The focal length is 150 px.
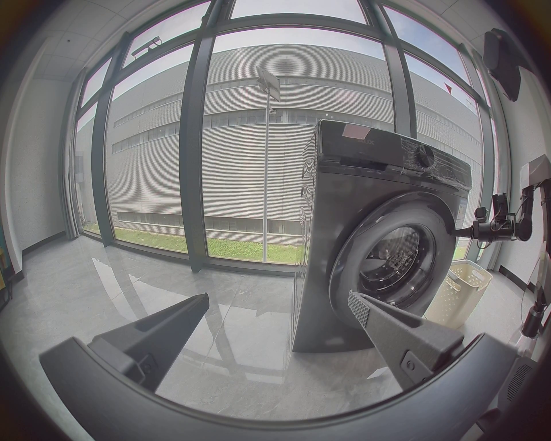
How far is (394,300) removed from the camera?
1.321 feet

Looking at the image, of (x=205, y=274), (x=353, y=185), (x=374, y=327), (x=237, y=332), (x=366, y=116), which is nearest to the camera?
(x=374, y=327)

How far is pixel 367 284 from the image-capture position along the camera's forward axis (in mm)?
467

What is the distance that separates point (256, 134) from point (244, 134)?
0.088 meters

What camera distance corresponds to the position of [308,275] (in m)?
0.389

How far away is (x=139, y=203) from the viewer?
3.694 feet

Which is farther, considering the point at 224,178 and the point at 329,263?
the point at 224,178

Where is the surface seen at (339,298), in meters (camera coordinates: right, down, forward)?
(0.185, 0.223, 0.376)

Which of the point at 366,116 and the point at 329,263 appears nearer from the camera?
the point at 329,263

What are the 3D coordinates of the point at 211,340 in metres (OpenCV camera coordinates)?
(-0.290, 0.558, 0.541)

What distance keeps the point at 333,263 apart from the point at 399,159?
1.003 ft

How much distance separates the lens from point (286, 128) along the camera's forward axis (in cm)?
87.5

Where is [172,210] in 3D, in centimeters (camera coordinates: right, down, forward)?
(-85.6, -7.7, 110.3)

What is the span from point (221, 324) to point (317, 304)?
53.8 cm

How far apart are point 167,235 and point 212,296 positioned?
0.763 metres

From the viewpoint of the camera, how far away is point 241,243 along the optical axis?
3.693 feet

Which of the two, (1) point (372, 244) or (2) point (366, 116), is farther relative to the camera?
(2) point (366, 116)

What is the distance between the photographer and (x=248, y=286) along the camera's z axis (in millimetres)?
957

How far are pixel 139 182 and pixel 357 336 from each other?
187.9cm

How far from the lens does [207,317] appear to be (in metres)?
0.669

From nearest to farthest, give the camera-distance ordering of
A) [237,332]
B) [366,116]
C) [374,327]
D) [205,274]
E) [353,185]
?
[374,327] → [353,185] → [237,332] → [366,116] → [205,274]

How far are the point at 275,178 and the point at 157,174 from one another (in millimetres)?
1002

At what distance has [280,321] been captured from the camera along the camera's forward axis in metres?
0.687
